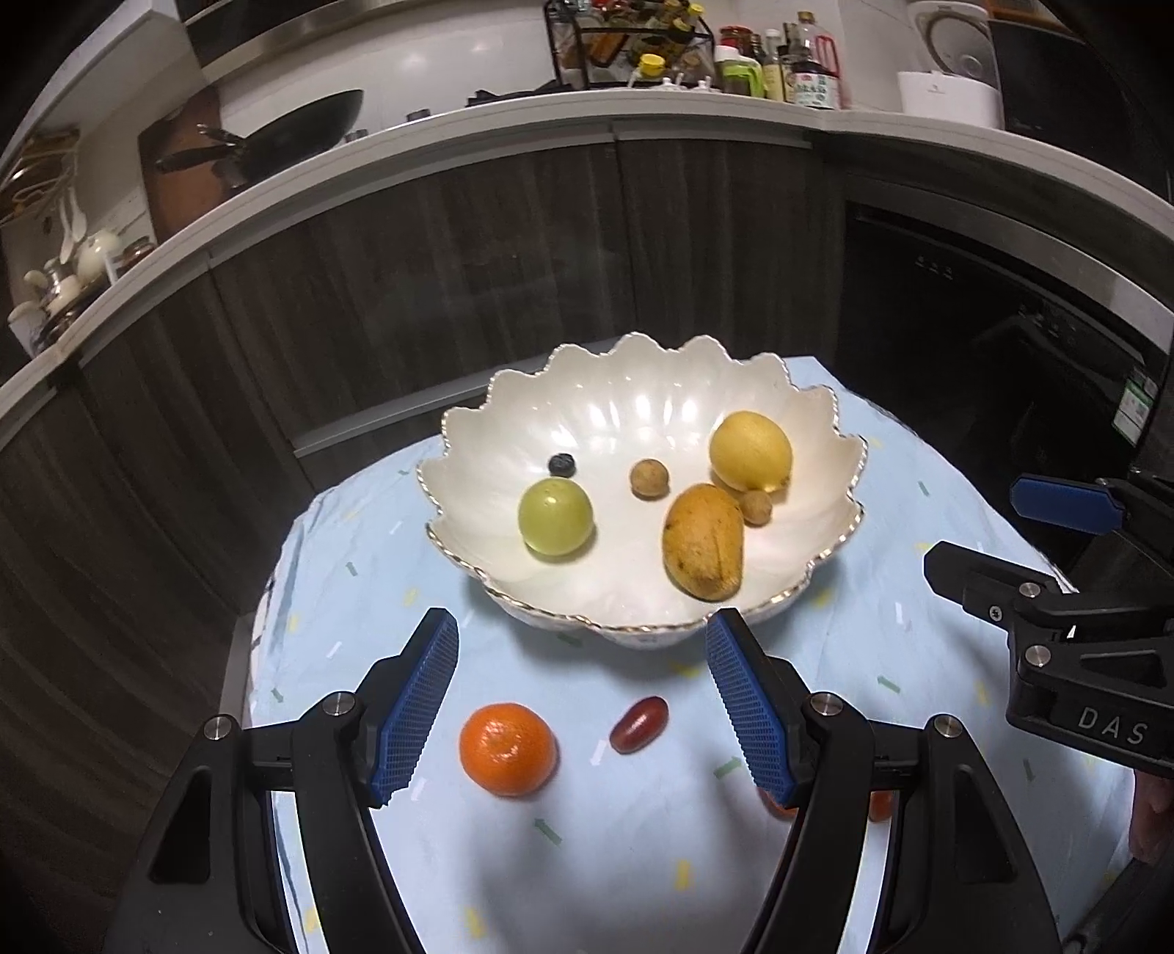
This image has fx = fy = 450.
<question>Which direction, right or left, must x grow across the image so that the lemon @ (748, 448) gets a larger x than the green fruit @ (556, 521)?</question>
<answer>Right</answer>
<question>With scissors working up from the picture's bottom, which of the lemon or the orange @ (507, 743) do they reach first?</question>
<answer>The orange</answer>
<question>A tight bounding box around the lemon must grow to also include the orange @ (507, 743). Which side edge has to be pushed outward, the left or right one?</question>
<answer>Left</answer>
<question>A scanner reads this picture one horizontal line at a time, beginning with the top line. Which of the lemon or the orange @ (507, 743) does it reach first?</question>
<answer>The lemon</answer>
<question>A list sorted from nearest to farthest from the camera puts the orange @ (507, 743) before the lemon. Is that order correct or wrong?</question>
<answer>Correct</answer>
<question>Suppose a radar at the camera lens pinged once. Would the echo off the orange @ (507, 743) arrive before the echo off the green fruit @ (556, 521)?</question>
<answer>Yes</answer>
